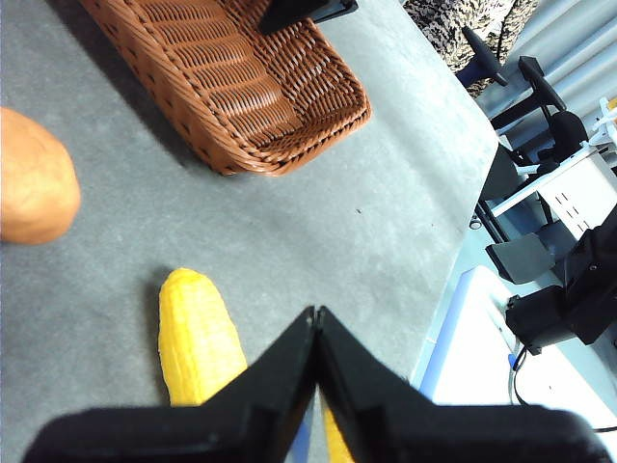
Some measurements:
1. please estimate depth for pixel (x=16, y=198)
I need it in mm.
188
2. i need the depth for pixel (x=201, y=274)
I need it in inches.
10.1
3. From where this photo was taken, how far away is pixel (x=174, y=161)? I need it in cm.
30.8
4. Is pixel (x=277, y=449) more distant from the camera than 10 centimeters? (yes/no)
No.
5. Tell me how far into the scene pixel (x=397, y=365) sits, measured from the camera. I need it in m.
0.357
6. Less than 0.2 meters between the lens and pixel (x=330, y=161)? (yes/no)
No.
